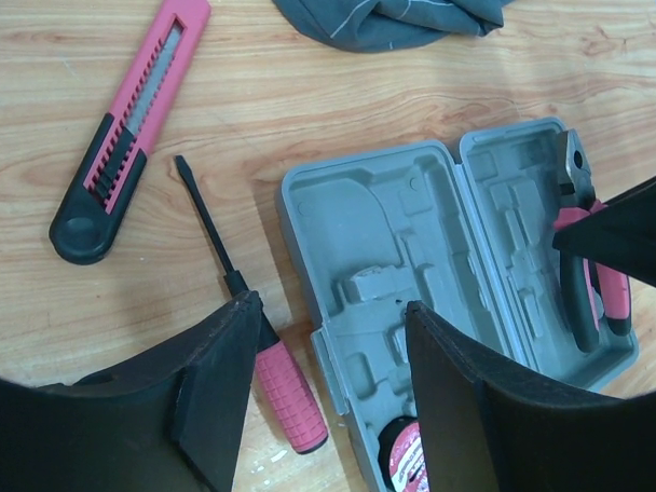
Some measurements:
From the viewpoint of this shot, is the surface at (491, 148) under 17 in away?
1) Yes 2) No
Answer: 1)
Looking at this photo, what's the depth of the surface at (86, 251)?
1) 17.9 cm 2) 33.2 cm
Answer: 1)
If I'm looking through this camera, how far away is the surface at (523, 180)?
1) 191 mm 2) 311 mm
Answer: 2)
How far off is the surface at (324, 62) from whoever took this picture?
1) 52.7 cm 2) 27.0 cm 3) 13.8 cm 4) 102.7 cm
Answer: 2)
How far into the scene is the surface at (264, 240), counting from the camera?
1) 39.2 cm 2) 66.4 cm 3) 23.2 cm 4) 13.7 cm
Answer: 3)
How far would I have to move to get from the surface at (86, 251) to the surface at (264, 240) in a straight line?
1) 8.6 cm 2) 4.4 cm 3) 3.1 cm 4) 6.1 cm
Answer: 1)
